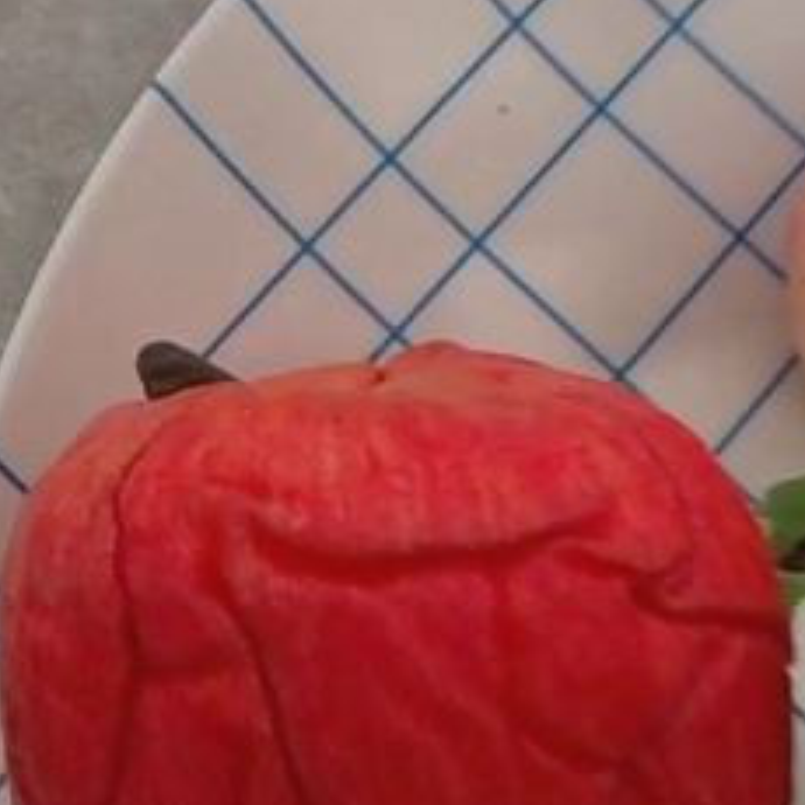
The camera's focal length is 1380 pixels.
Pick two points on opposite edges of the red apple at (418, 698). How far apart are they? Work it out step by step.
Real size ≈ 4.9 cm
Endpoints: (1, 698), (789, 698)
Size in the image = 789 - 1 = 788 px
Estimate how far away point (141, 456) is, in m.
0.087
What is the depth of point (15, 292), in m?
0.140
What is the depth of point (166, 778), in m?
0.080
